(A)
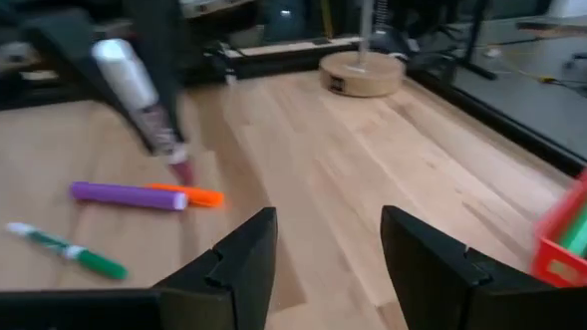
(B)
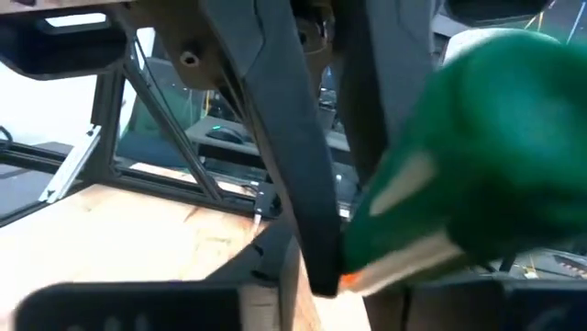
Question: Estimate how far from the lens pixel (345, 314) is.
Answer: 0.370 m

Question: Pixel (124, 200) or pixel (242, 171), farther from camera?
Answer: pixel (242, 171)

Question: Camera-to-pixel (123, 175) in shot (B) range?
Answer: 0.576 m

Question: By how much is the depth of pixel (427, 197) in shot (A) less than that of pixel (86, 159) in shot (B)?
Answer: 0.178 m

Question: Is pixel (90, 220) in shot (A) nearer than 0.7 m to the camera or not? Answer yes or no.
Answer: yes

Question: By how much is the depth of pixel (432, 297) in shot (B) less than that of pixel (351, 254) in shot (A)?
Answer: 0.218 m

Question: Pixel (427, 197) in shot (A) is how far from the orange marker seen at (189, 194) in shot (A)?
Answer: 0.238 m

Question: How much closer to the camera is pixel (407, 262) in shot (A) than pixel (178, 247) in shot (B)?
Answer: 0.333 m

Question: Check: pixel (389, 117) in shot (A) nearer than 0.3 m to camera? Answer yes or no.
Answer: no

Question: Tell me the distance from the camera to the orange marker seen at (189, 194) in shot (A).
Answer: 0.324 m

